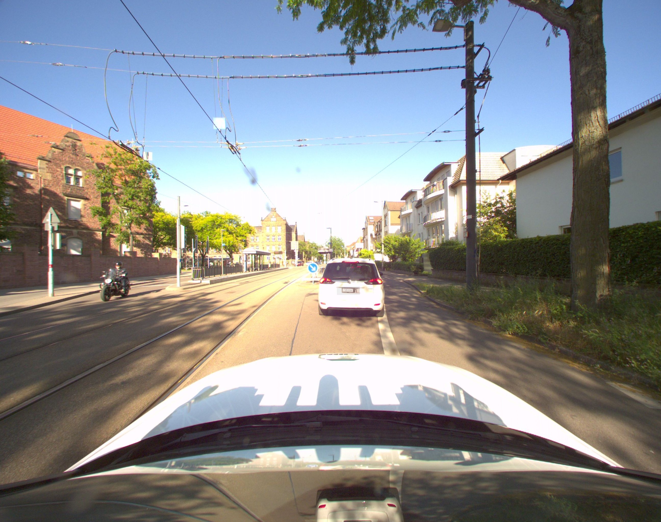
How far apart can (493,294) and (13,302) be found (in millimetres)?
17364

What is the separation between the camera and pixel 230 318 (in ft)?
22.5

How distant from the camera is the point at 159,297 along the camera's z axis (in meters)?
11.5

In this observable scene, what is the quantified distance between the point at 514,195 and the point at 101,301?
26088mm

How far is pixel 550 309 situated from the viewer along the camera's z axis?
4853 mm

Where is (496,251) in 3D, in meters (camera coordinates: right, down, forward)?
(7.67, -0.38, 11.75)

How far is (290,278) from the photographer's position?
73.9 feet

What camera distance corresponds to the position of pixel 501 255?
37.4ft

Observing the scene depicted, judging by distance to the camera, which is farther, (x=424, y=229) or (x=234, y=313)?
(x=424, y=229)

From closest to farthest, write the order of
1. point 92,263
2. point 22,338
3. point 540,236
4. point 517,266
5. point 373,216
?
point 22,338
point 540,236
point 517,266
point 92,263
point 373,216

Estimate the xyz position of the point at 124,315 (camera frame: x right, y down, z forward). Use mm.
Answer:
(-6487, 1700, 7600)

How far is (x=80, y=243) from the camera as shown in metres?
31.2

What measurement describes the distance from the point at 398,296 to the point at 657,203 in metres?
10.7

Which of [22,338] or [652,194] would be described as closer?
[22,338]

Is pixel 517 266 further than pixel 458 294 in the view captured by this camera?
Yes

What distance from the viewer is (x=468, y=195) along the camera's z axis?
8.68m

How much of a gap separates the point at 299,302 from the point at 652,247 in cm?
995

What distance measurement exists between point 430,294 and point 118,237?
38.7 meters

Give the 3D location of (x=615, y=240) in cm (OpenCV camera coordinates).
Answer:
(780, -51, 687)

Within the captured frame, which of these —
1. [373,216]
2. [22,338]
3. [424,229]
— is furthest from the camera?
[373,216]

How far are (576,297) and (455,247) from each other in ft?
38.2

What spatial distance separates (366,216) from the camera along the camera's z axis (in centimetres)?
6920

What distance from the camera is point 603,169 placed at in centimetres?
441
